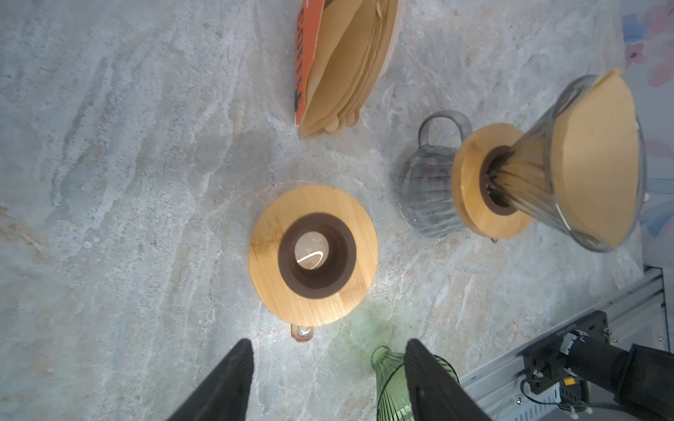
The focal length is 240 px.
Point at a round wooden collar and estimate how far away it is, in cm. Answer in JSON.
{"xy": [310, 297], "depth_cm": 17.6}
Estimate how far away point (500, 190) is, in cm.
20.7
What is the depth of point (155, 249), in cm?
23.3
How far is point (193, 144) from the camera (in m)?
0.24
